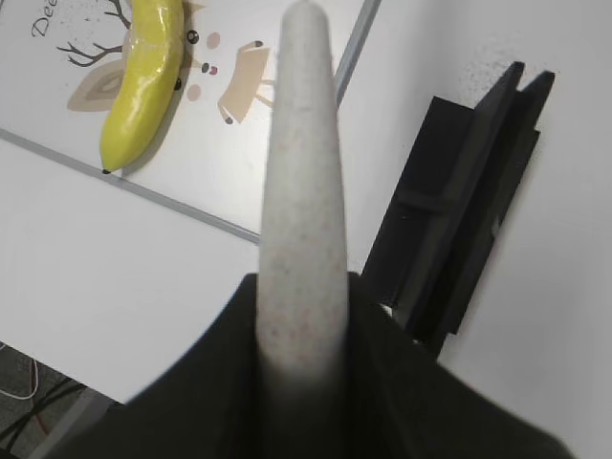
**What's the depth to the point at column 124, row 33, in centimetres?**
38.2 centimetres.

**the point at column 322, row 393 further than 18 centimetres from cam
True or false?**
False.

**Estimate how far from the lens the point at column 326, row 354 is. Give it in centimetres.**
9.4 centimetres.

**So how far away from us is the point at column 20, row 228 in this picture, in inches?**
16.1 inches.

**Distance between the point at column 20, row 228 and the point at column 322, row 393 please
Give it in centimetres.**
40.3 centimetres.

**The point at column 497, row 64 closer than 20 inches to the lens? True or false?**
True.

